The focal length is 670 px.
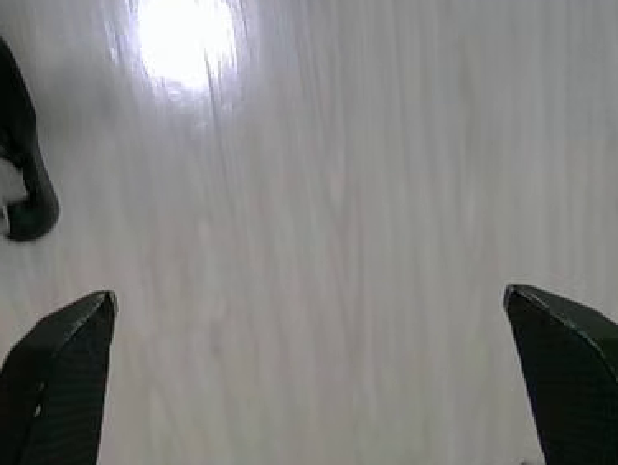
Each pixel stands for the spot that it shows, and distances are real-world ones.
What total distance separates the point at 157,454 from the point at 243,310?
0.588ft

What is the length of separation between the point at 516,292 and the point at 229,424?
0.640 metres

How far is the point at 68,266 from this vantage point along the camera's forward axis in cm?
60.7

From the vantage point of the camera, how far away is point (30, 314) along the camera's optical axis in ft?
2.005

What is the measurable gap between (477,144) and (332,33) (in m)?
0.188

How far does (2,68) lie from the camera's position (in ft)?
1.630

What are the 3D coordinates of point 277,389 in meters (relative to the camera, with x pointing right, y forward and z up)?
(-0.035, 0.721, -0.168)

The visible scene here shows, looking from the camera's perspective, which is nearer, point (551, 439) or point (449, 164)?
point (551, 439)

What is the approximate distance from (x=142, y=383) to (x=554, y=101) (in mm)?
500

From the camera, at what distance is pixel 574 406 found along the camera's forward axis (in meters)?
0.093

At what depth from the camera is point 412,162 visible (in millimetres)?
670

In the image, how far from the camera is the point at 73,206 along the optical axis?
592mm

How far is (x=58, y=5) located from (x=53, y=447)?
0.539m

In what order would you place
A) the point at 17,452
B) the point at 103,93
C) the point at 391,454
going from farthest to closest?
the point at 391,454 → the point at 103,93 → the point at 17,452

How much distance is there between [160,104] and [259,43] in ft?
0.343

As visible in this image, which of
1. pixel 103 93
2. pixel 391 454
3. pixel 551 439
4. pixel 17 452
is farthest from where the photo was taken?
pixel 391 454

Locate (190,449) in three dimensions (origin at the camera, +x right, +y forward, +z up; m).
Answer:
(-0.127, 0.704, -0.229)

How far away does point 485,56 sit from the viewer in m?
0.650

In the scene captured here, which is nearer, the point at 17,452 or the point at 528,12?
the point at 17,452

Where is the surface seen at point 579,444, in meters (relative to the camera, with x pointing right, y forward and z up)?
(0.035, 0.091, -0.028)

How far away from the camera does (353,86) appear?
0.628m

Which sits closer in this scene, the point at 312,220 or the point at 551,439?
the point at 551,439

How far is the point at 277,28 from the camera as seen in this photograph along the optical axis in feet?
1.942
